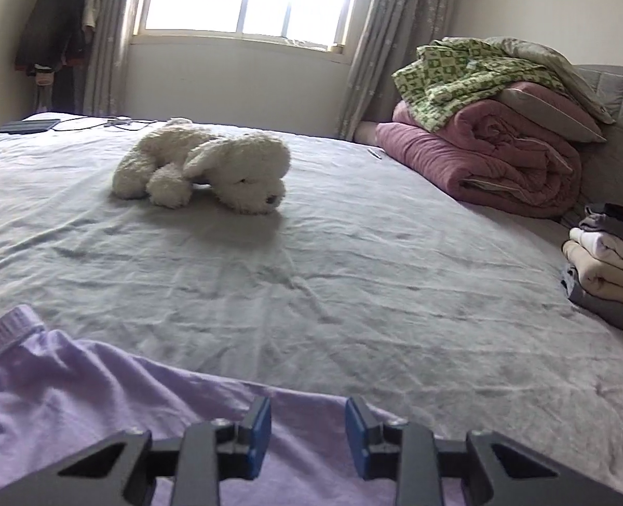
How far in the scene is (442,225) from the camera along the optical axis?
71.2 cm

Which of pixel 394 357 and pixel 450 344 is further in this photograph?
pixel 450 344

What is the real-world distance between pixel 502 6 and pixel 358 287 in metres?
2.27

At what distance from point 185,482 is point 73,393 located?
17.5 cm

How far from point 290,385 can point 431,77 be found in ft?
4.00

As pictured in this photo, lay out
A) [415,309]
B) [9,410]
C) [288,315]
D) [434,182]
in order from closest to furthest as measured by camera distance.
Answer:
[9,410] < [288,315] < [415,309] < [434,182]

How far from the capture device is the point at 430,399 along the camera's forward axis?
0.27 metres

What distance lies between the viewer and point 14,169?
640 millimetres

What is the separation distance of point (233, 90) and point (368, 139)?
0.93 metres

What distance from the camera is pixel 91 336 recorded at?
0.25 m

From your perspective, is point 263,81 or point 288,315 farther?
point 263,81

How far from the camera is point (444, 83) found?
1135 millimetres

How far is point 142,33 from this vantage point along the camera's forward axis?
6.946 feet

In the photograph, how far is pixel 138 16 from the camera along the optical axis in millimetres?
2074

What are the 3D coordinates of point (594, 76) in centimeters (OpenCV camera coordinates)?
(106.2, -73.1, 107.7)

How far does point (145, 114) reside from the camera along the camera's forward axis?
2.30m

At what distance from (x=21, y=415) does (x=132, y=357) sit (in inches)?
3.32

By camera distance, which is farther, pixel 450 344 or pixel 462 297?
pixel 462 297

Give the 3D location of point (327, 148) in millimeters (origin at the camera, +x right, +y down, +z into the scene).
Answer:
(56, -362, 1304)

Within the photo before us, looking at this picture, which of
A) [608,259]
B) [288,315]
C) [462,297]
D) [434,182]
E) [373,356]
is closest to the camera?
[373,356]

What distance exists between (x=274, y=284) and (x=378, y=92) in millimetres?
2264

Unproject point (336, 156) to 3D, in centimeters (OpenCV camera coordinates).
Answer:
(7.7, -29.7, 117.0)

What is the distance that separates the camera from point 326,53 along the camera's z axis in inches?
91.91
